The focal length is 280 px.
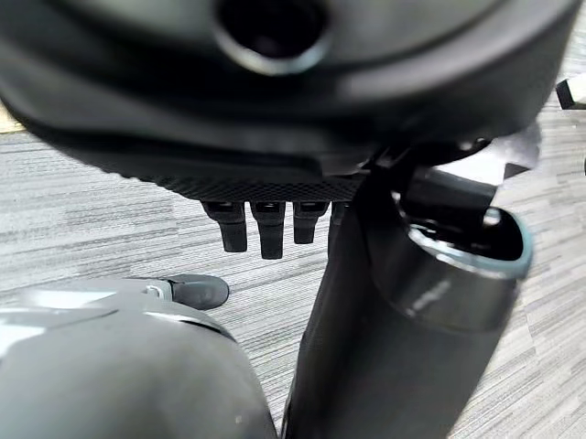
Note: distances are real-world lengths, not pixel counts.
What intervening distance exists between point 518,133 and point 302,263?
56.0 centimetres

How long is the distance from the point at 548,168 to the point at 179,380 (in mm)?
1124

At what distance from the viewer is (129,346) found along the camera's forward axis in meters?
0.134

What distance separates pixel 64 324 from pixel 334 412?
0.156 meters

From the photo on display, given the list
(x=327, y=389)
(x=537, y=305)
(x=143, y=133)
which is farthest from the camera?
(x=537, y=305)

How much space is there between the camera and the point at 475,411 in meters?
0.746

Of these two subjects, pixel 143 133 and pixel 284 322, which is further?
pixel 284 322

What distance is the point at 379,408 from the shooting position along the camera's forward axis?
71 mm

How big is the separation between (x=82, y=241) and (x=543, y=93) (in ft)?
2.062

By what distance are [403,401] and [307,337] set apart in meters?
0.035

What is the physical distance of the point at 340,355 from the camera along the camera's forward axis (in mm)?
75

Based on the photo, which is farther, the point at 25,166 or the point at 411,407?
the point at 25,166

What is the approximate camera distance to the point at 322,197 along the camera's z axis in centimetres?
9.0

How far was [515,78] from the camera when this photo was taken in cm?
5.1

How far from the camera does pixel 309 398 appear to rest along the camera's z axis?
85 mm

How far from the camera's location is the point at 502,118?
2.28 inches

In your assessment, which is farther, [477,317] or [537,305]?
[537,305]

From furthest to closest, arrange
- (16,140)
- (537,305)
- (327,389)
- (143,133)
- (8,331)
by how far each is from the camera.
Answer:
(537,305) → (16,140) → (8,331) → (327,389) → (143,133)

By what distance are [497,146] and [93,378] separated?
0.156m

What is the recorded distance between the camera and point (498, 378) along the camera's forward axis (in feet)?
2.552

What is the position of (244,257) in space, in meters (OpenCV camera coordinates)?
(-0.127, 0.057, 0.571)

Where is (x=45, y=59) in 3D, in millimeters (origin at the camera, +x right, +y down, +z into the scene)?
(-45, -29, 47)

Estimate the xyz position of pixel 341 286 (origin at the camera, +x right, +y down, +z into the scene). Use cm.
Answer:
(0.9, 1.5, 7.5)
